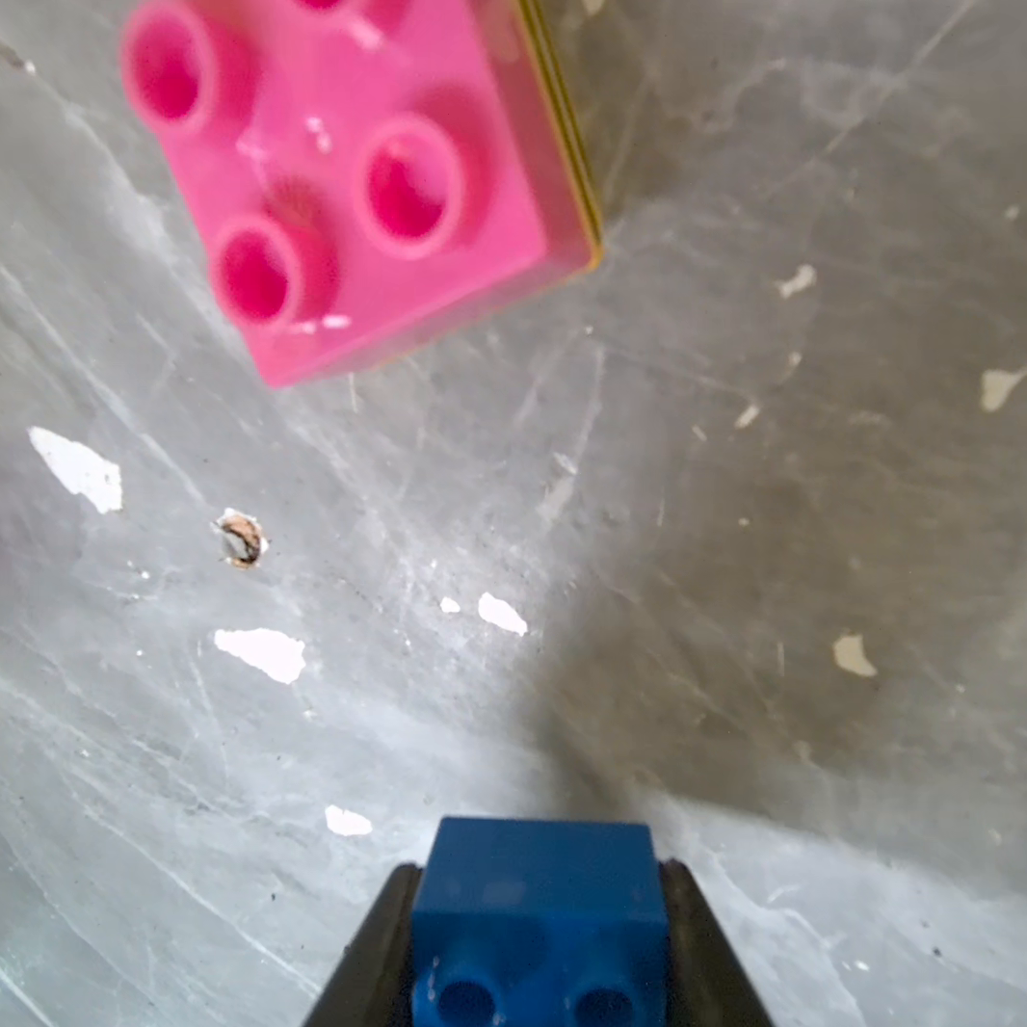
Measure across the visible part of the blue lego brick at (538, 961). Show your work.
Physical size ≈ 3.0 cm
Edge pixels: (412, 961), (667, 961)
Apparent size = 667 - 412 = 255 px
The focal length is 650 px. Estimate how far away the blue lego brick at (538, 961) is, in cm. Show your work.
Distance from the camera = focal length × physical size / apparent size = 650 × 3.0 / 255 = 7.6 cm
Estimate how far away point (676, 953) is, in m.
0.08
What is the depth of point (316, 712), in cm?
13.0
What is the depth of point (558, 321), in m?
0.10
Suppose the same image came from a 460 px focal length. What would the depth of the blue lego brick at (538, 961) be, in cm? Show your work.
Distance from the camera = focal length × physical size / apparent size = 460 × 3.0 / 255 = 5.4 cm
